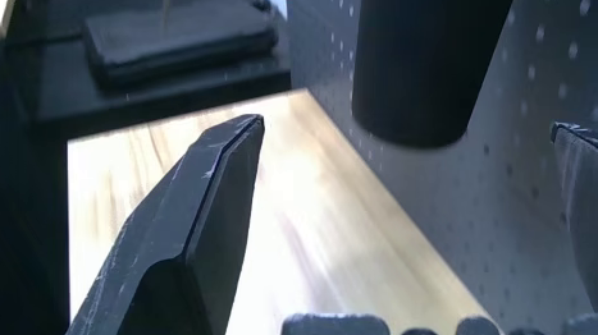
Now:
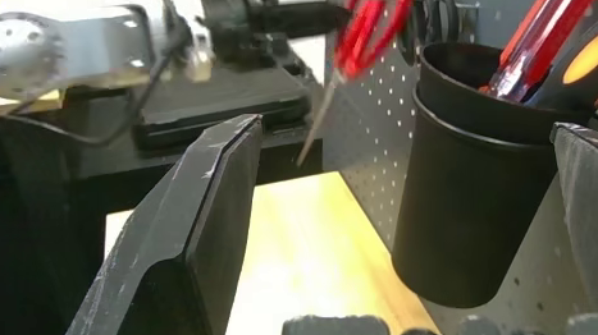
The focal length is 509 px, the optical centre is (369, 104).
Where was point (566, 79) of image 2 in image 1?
out of view
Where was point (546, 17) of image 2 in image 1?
out of view
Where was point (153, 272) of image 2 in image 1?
on the gripper
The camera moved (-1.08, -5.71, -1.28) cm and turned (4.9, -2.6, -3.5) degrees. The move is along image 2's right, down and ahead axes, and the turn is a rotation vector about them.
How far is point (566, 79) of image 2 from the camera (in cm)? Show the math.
In image 1: out of view, so can't triangulate
Estimated depth ≈ 20.6 cm
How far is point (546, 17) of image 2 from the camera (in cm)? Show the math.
In image 1: out of view, so can't triangulate
Estimated depth ≈ 24.7 cm
